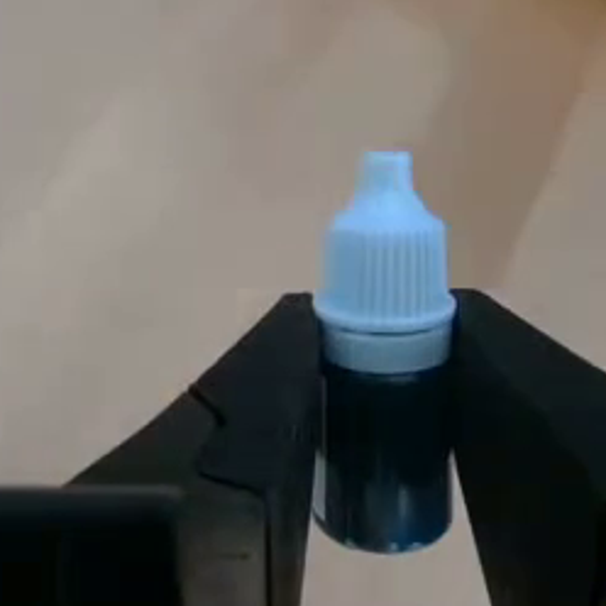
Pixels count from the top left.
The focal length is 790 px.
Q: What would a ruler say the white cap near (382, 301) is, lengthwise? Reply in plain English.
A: I make the white cap near (382, 301) about 28 mm.
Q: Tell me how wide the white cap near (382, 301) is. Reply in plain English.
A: Maybe 14 mm.
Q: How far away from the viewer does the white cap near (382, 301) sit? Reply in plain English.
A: The white cap near (382, 301) sits about 92 mm away.
